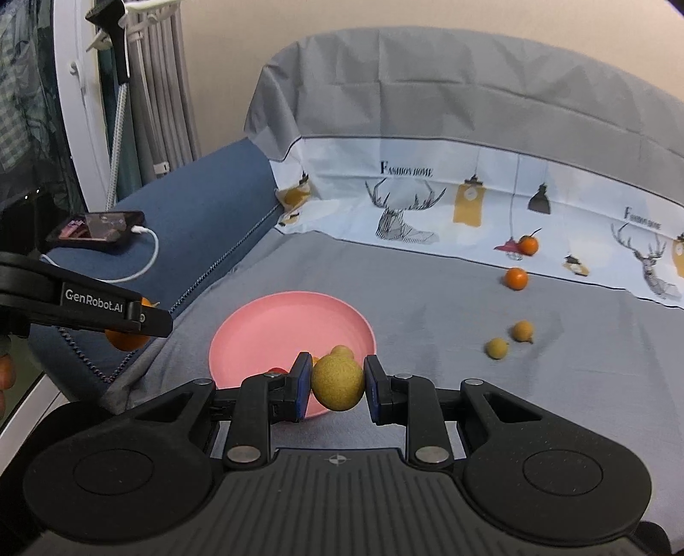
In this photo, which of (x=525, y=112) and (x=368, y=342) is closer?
(x=368, y=342)

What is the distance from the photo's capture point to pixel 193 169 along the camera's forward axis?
533mm

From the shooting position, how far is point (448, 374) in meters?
0.352

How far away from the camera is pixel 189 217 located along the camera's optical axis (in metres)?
0.437

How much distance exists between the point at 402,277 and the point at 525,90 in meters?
0.487

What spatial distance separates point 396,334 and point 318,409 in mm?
151

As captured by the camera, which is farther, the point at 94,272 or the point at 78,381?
the point at 94,272

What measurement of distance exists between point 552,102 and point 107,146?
1206mm

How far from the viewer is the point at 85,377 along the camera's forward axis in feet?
0.850

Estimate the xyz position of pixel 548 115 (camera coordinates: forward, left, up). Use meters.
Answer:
(0.497, -0.443, 0.362)

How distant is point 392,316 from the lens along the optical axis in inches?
17.33

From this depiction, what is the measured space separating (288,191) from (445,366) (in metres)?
0.497

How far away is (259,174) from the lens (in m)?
0.599

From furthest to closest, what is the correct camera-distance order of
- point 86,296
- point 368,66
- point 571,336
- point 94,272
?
point 368,66, point 571,336, point 94,272, point 86,296

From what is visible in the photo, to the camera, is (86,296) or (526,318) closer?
(86,296)

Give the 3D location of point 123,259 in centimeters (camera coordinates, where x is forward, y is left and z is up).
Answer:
(32.6, 26.2, 3.3)

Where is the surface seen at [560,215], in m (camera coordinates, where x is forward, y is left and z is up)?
(0.579, -0.495, 0.158)

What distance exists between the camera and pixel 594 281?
46.2 centimetres

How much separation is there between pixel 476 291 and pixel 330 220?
0.330m

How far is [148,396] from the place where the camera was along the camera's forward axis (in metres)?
0.312

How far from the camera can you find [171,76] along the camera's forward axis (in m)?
0.772

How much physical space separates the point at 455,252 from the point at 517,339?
223 millimetres

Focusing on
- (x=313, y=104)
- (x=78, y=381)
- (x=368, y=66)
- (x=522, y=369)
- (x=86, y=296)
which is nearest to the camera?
(x=86, y=296)
